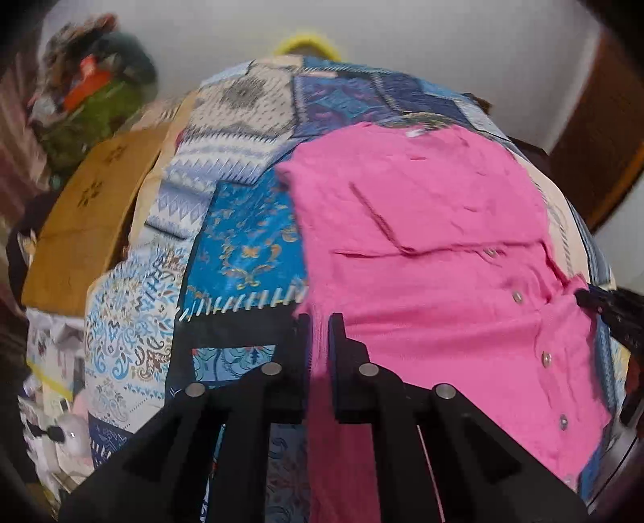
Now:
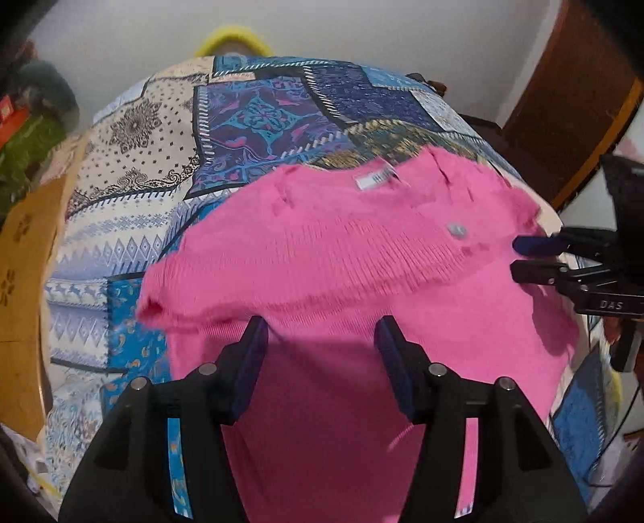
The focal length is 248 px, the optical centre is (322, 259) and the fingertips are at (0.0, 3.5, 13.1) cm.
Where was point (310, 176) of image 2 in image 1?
[378, 129]
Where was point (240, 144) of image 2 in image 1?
[327, 116]
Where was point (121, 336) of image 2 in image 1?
[217, 219]
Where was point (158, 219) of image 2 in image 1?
[260, 154]
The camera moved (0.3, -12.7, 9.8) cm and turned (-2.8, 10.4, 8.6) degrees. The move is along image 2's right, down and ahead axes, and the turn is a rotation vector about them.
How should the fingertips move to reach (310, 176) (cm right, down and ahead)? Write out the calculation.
In image 1: (378, 129)
Lens distortion: too large to triangulate
Depth ≈ 19.0 cm
Right of the camera ≈ -1.0 cm
Down from the camera ≈ -6.6 cm
From the fingertips = (right, down, depth) - fingertips = (-1.0, -6.6, 19.0) - (0.0, 3.5, 13.1) = (-1.0, -10.1, 5.9) cm
Between the fingers? no
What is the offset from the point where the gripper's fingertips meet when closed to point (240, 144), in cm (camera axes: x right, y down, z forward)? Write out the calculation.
In image 1: (327, 116)
Lens distortion: too large to triangulate
Depth ≈ 27.7 cm
Right of the camera ≈ -10.4 cm
Down from the camera ≈ -14.6 cm
From the fingertips = (right, down, depth) - fingertips = (-10.4, -14.6, 27.7) - (0.0, 3.5, 13.1) = (-10.4, -18.1, 14.6) cm
Between the fingers? no
